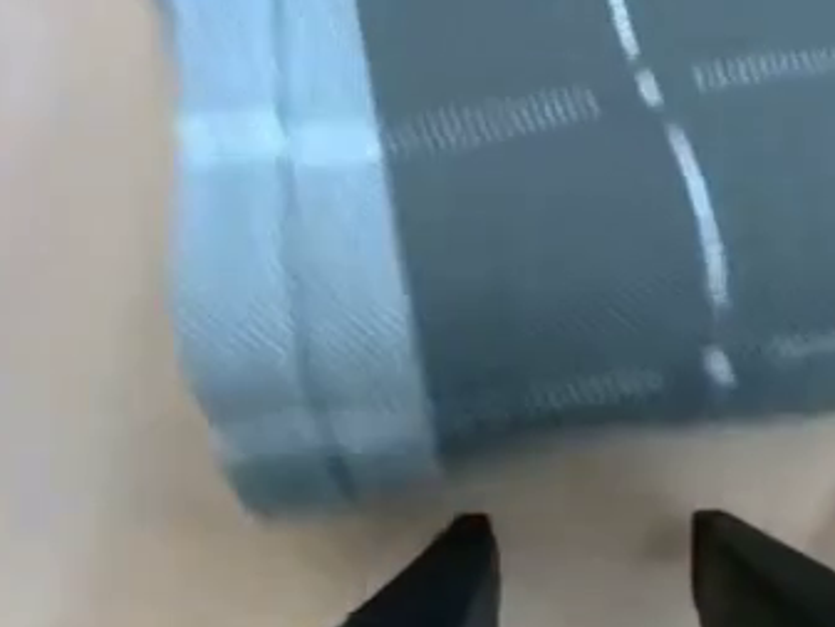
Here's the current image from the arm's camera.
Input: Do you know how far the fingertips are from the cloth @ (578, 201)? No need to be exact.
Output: It measures 5cm.
